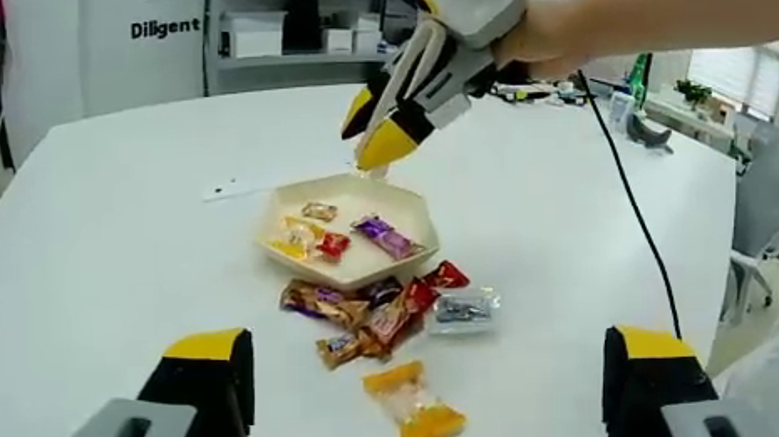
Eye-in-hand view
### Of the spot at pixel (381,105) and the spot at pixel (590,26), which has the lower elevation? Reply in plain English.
It's the spot at pixel (381,105).

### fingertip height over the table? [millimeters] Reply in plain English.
The tips are 158 mm up.

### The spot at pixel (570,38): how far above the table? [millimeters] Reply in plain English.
Its height is 264 mm.

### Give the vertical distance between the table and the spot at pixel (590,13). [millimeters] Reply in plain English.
It's 289 mm up.

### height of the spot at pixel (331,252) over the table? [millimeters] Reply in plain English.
Its height is 18 mm.

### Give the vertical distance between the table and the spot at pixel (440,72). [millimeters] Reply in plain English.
Its height is 217 mm.

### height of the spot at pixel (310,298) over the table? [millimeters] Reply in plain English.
Its height is 15 mm.

